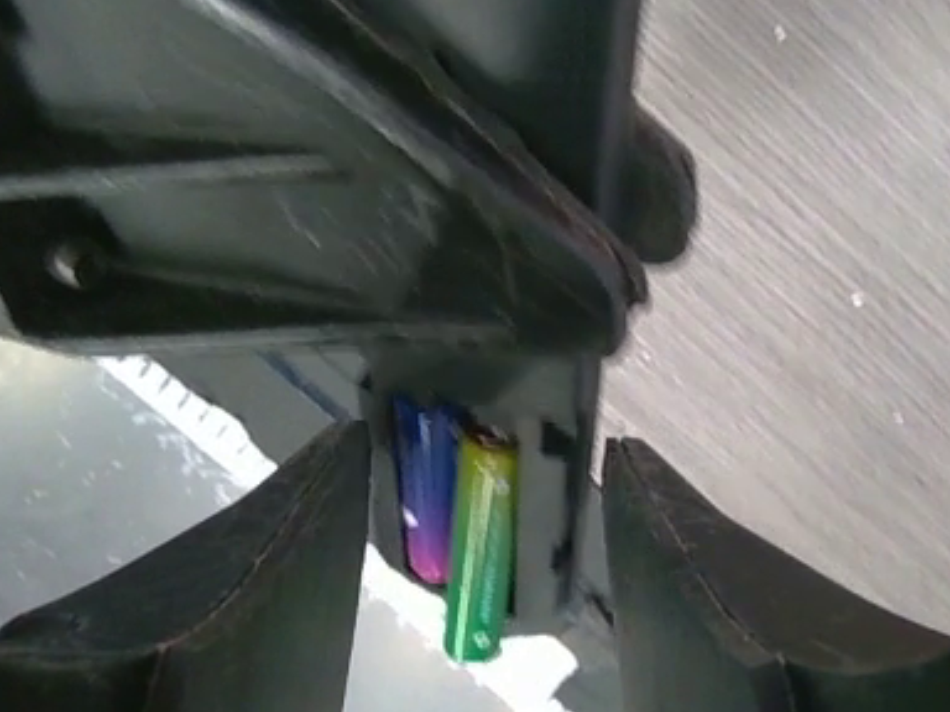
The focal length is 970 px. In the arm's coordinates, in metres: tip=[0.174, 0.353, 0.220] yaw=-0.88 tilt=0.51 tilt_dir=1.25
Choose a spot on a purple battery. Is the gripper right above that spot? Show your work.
Purple battery: at (419, 483)
Going straight down, the gripper lands at: (482, 442)
Offset right in the picture ≈ -0.009 m
Offset up in the picture ≈ -0.006 m
Picture right, in the arm's axes = (cos(yaw), sin(yaw)) = (cos(-0.88), sin(-0.88)) = (0.637, -0.771)
Picture up, in the arm's axes = (-sin(yaw), cos(yaw)) = (0.771, 0.637)
Move = offset right × picture right + offset up × picture up = -0.009 × (0.637, -0.771) + (-0.006) × (0.771, 0.637) = (-0.010, 0.003) m
Target = tip + move = (0.174, 0.353) + (-0.010, 0.003) = (0.164, 0.356) m
Distance to move = √((-0.010)² + 0.003²) = 0.010 m
Lined up (within 0.02 m)? 0.010 < 0.02, so yes
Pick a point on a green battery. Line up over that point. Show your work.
Green battery: at (478, 562)
Going straight down, the gripper lands at: (482, 442)
Offset right in the picture ≈ 0.001 m
Offset up in the picture ≈ -0.018 m
Picture right, in the arm's axes = (cos(yaw), sin(yaw)) = (cos(-0.88), sin(-0.88)) = (0.637, -0.771)
Picture up, in the arm's axes = (-sin(yaw), cos(yaw)) = (0.771, 0.637)
Move = offset right × picture right + offset up × picture up = 0.001 × (0.637, -0.771) + (-0.018) × (0.771, 0.637) = (-0.013, -0.012) m
Target = tip + move = (0.174, 0.353) + (-0.013, -0.012) = (0.161, 0.341) m
Distance to move = √((-0.013)² + (-0.012)²) = 0.018 m
Lined up before moving (within 0.02 m)? 0.018 < 0.02, so yes
